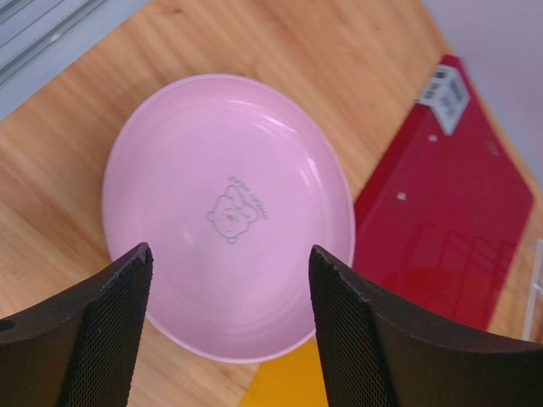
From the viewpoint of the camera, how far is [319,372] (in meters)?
0.331

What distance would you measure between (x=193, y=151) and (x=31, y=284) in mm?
139

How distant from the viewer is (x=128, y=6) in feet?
0.894

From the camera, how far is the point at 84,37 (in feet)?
0.841

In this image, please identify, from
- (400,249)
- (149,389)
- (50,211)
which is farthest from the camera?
(400,249)

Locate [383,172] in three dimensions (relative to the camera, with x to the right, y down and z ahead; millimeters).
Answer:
(107, -30, 393)

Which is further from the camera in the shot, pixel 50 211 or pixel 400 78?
pixel 400 78

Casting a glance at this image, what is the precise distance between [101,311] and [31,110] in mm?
197

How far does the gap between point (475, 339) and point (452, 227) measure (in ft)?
1.370

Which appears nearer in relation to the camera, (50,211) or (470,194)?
(50,211)

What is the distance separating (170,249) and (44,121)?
11.6cm

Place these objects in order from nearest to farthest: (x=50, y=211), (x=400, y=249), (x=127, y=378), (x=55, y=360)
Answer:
1. (x=55, y=360)
2. (x=127, y=378)
3. (x=50, y=211)
4. (x=400, y=249)

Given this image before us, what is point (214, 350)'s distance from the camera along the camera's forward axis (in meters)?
0.263

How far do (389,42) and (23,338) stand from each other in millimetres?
450

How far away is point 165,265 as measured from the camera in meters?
0.267

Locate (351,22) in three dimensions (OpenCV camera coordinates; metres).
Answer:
(0.078, -0.181, 0.399)

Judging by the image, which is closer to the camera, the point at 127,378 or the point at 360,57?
the point at 127,378

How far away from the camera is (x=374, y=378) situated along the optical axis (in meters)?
0.081

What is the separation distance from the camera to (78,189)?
23.9 cm

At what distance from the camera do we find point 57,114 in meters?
0.237

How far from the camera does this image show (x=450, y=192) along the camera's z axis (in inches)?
17.93

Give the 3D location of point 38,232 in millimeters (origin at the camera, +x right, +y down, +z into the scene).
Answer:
(-141, 18, 224)

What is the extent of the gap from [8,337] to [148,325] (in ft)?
0.697
